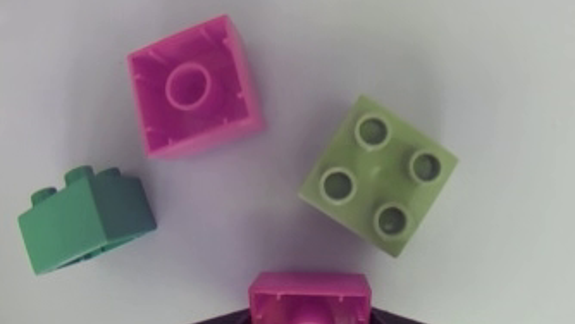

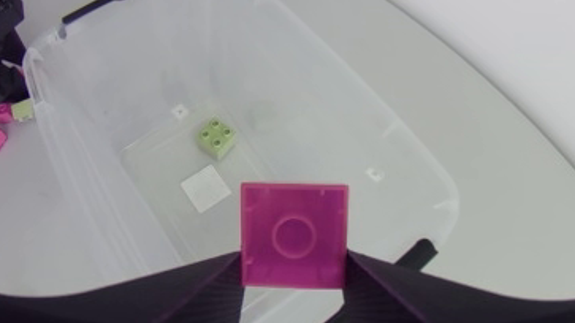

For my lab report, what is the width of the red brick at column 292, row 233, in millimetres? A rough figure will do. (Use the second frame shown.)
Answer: About 30 mm
